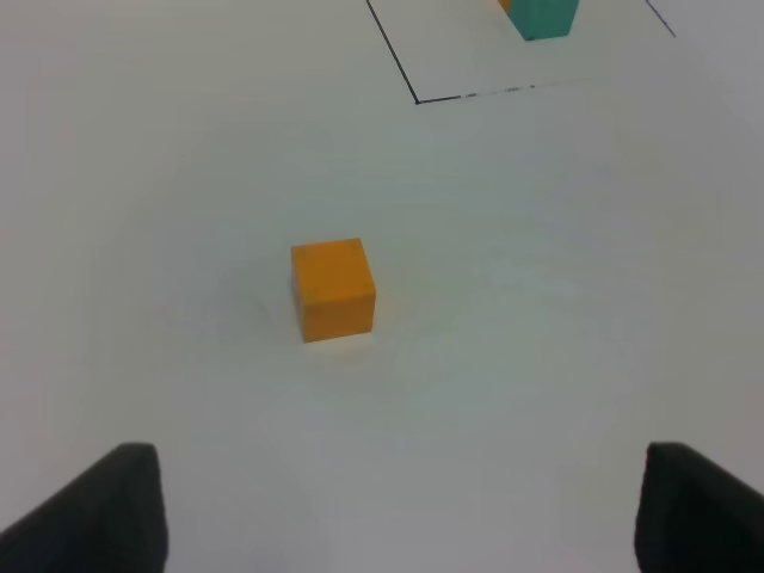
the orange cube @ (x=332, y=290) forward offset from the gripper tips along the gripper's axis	249mm
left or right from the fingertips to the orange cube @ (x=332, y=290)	left
